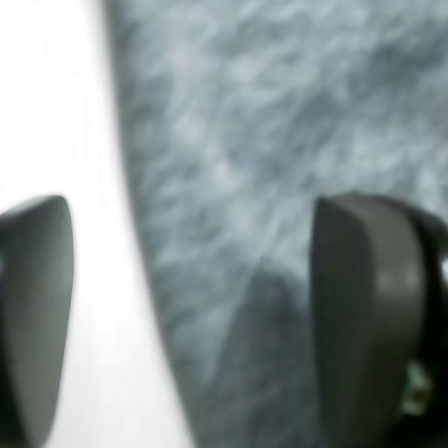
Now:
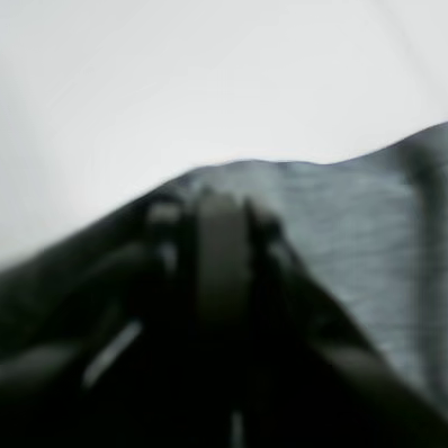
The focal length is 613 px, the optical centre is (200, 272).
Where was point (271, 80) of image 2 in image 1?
out of view
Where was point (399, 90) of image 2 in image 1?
out of view
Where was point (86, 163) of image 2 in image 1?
out of view
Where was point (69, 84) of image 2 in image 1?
out of view
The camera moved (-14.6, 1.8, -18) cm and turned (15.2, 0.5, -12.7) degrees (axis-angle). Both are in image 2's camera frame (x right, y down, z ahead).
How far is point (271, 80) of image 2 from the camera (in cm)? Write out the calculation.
Same point in image 1: out of view, so can't triangulate
Depth: about 29.5 cm
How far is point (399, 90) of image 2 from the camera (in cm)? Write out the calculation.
Same point in image 1: out of view, so can't triangulate
Depth: about 32.6 cm
